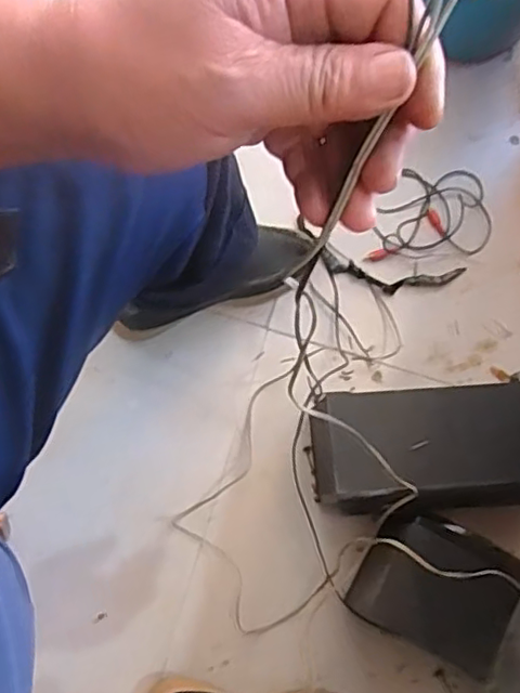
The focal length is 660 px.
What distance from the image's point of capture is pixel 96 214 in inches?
14.11

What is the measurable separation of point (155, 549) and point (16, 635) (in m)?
0.44

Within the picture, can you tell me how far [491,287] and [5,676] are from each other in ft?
2.44

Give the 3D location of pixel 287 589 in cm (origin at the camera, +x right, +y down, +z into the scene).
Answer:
(3.0, 28.6, 75.8)

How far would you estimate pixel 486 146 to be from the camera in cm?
91.9

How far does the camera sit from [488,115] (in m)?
0.93

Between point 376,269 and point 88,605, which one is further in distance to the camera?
point 376,269

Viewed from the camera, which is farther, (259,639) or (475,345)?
(475,345)

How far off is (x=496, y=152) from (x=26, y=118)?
81.1 centimetres

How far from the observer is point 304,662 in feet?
2.46

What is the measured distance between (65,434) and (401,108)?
0.65 metres

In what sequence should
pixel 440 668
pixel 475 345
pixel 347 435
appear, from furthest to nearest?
1. pixel 475 345
2. pixel 440 668
3. pixel 347 435

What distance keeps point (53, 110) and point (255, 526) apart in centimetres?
62.9

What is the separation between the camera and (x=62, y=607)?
0.74m

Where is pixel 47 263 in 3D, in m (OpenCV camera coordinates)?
(-0.121, -0.046, 0.366)

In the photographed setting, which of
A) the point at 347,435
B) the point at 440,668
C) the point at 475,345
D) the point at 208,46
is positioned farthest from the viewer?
the point at 475,345

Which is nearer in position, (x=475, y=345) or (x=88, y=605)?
(x=88, y=605)

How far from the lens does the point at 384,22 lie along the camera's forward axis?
22.1 centimetres

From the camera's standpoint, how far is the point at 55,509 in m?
0.77

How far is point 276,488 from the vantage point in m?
0.79

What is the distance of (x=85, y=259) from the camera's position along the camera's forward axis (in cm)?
37.1

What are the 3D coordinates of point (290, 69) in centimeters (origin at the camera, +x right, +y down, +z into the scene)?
(0.9, -8.7, 21.5)

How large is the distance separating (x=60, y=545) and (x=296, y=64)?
2.241ft
